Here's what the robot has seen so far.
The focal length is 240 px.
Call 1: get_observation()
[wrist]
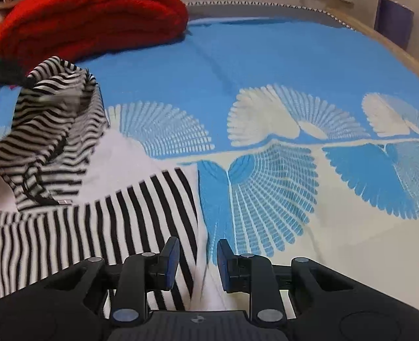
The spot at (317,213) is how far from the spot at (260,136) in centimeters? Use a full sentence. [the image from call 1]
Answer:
A string stretched from the spot at (260,136) to the spot at (317,213) would measure 14.7 centimetres.
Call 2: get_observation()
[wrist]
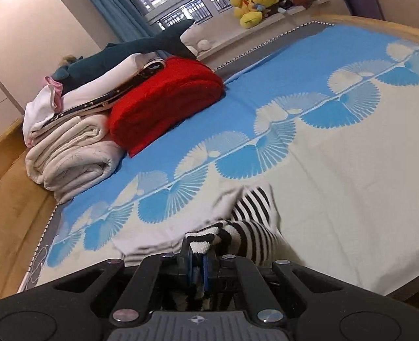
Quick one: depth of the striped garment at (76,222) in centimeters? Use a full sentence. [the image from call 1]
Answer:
The camera sees the striped garment at (76,222) at a depth of 26.5 centimetres.
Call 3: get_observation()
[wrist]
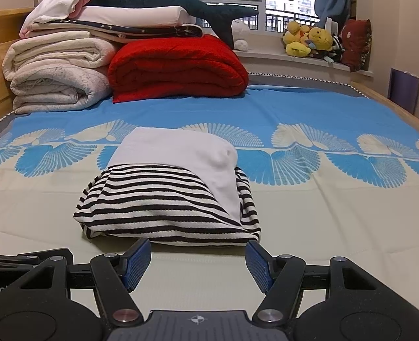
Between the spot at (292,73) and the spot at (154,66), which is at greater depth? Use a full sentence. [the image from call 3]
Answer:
Of the pair the spot at (292,73) and the spot at (154,66), the one farther out is the spot at (292,73).
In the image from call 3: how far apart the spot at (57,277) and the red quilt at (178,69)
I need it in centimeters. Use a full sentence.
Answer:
From the spot at (57,277) to the red quilt at (178,69) it is 93.6 centimetres.
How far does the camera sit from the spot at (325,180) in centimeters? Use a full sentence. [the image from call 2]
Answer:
The estimated depth of the spot at (325,180) from the camera is 45.9 centimetres.
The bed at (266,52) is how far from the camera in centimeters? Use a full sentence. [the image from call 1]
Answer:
The distance between the lens and the bed at (266,52) is 57.2 centimetres.
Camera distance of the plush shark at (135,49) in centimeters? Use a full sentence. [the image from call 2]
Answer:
The camera's distance to the plush shark at (135,49) comes out to 109.0 centimetres.
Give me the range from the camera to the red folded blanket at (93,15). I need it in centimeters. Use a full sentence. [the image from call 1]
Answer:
Measured from the camera, the red folded blanket at (93,15) is 47.8 centimetres away.
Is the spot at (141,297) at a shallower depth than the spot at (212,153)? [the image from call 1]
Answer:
Yes.
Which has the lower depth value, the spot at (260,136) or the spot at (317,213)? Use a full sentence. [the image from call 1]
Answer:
Depth-wise, of the spot at (260,136) and the spot at (317,213), the nearer is the spot at (317,213).
